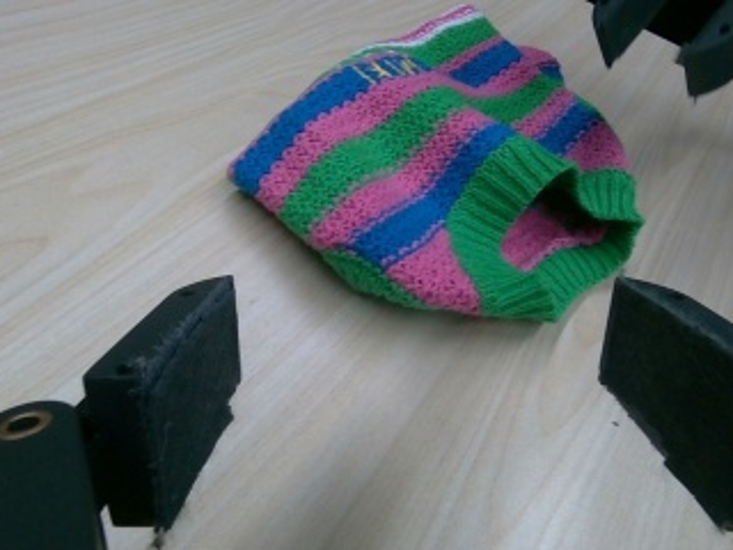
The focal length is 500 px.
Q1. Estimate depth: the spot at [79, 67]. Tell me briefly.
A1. About 0.224 m.

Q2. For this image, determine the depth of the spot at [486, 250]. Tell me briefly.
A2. Roughly 0.181 m.

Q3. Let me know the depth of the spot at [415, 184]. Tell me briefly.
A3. 0.181 m from the camera.

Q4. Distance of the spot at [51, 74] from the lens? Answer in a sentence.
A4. It's about 0.218 m away.

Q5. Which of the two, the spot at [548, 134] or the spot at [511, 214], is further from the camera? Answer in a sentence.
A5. The spot at [548, 134] is more distant.

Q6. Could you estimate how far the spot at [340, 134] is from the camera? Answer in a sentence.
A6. That's 0.179 m.

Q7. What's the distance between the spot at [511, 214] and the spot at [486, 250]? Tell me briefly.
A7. Looks like 0.017 m.

